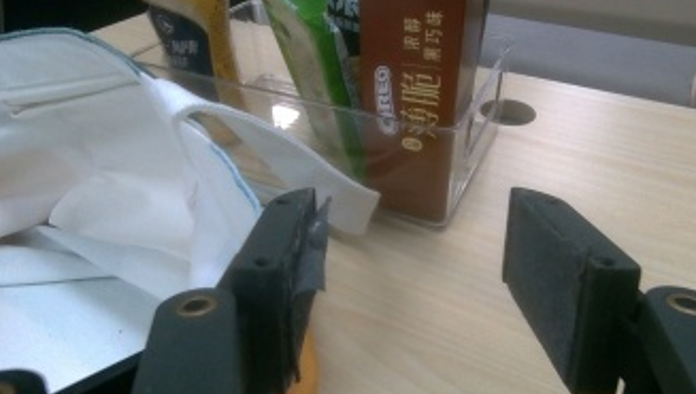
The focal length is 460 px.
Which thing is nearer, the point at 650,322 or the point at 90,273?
the point at 650,322

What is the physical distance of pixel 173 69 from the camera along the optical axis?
332mm

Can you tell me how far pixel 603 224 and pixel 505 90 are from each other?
19.3 cm

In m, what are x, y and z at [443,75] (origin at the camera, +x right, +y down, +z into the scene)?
(0.049, -0.062, 0.233)

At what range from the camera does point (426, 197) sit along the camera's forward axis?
287 millimetres

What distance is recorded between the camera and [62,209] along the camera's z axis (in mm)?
301

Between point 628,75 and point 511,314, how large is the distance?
1925 mm

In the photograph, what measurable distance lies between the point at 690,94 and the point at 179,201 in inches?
77.32

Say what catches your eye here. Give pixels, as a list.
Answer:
- clear bin [473,137]

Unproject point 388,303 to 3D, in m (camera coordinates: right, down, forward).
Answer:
(0.023, 0.060, 0.258)

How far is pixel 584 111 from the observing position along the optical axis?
1.339ft

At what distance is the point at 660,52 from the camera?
1.924 m

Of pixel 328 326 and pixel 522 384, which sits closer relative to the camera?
pixel 522 384

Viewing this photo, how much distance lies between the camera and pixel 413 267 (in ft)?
0.910

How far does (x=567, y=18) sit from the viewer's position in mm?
1356

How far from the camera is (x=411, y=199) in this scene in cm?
29.4

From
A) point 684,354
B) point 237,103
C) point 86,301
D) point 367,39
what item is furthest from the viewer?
point 237,103
